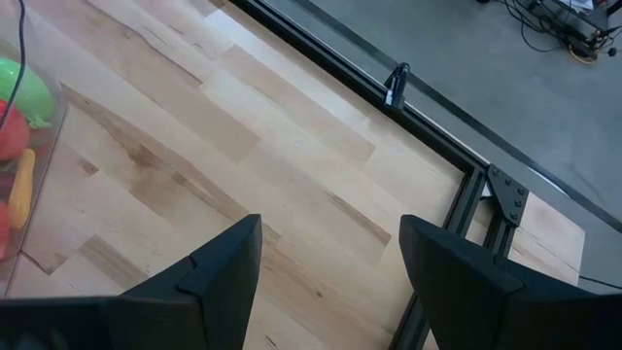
pixel (303, 89)–pixel (205, 237) distance (inches)	8.5
pixel (423, 252)–pixel (320, 140) distance (inches)	11.6
pixel (454, 333)–pixel (530, 173) distance (inches)	77.9
closest between pixel (205, 237) and pixel (320, 140)	pixel (205, 237)
pixel (454, 333) range from camera (inches)	3.0
lens-to-pixel (423, 252) distance (inches)	3.5
